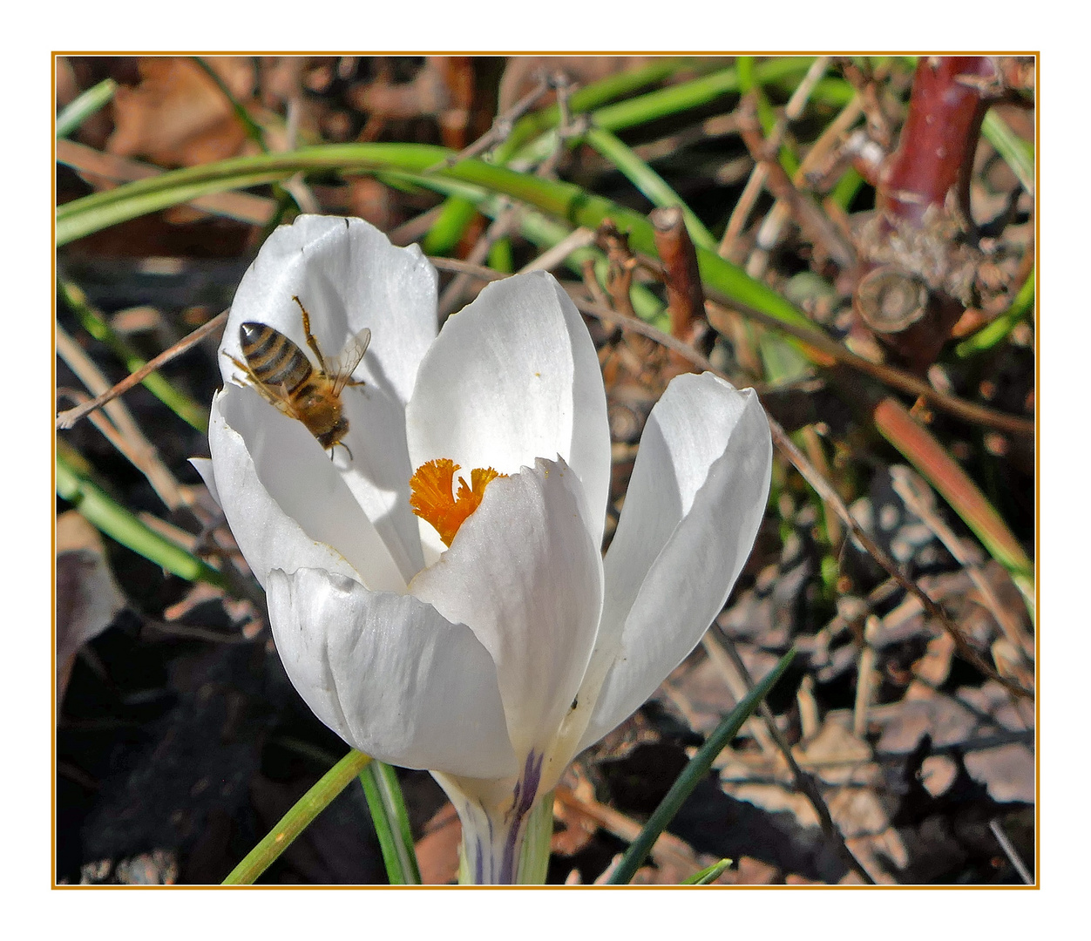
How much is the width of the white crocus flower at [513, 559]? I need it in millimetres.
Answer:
46 mm.
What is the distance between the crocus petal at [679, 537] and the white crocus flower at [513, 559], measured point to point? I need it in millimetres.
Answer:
12 mm.
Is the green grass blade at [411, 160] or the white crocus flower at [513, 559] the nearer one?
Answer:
The white crocus flower.
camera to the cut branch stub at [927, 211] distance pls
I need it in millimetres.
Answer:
170 mm.
